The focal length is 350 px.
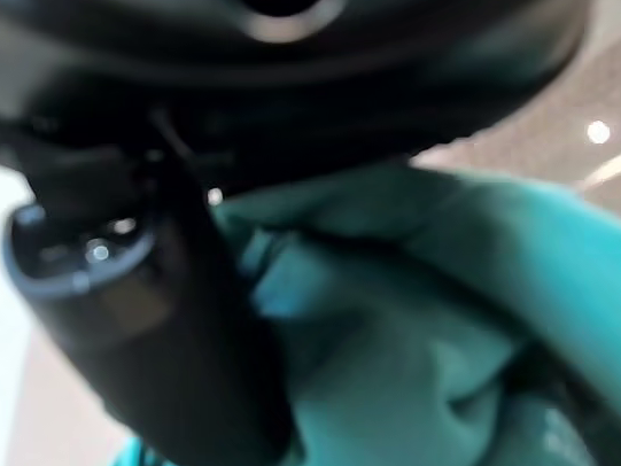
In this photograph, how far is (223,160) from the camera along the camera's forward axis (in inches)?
2.87

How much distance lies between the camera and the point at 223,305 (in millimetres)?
78

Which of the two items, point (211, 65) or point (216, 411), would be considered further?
point (216, 411)

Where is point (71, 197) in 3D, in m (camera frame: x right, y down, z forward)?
(-0.047, -0.007, 0.066)

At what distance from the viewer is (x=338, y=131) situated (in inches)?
2.71

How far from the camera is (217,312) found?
7.6 centimetres

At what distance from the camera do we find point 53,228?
0.232 feet

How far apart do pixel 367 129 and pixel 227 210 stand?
0.161 ft

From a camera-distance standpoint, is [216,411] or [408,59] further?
[216,411]

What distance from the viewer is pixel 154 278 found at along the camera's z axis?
0.066m

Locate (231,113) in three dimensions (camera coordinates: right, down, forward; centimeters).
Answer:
(-1.5, -2.2, 6.4)

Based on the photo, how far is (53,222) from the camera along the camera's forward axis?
0.070 m

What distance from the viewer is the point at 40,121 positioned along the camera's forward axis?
0.062 meters

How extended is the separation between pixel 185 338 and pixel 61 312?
2.4 cm

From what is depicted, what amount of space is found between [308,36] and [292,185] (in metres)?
0.047

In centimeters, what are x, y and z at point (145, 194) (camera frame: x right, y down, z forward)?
(-3.3, -0.8, 6.8)

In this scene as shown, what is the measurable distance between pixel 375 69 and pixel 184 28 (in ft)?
0.097

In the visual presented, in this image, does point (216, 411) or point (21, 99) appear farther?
point (216, 411)

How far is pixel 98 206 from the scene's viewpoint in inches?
2.64

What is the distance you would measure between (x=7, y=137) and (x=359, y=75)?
2.49 inches
